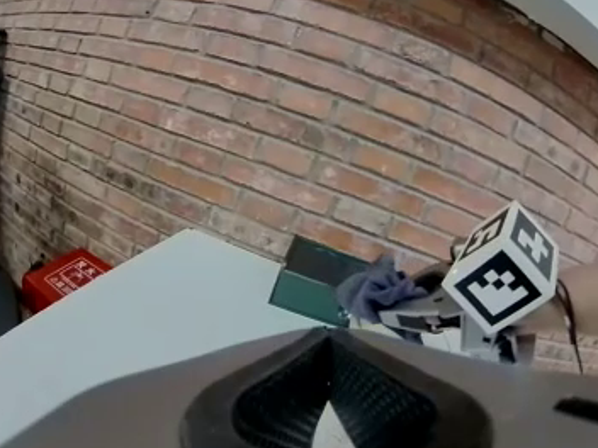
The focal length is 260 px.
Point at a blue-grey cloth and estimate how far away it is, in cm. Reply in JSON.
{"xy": [379, 287], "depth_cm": 28.6}
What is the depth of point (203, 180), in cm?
52.1
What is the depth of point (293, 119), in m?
0.49
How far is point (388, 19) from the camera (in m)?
0.44
